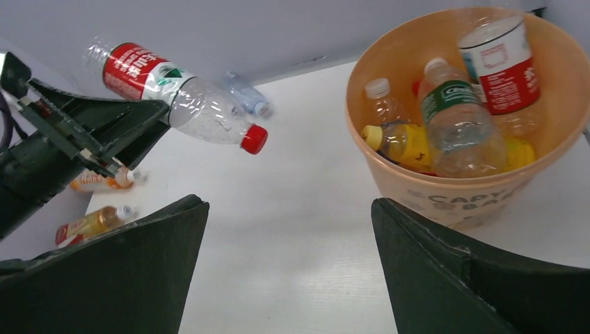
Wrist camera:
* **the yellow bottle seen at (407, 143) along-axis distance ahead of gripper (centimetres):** 17.0
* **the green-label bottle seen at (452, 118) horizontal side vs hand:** right
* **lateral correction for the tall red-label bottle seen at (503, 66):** right
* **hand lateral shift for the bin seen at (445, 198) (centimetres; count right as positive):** +16.4
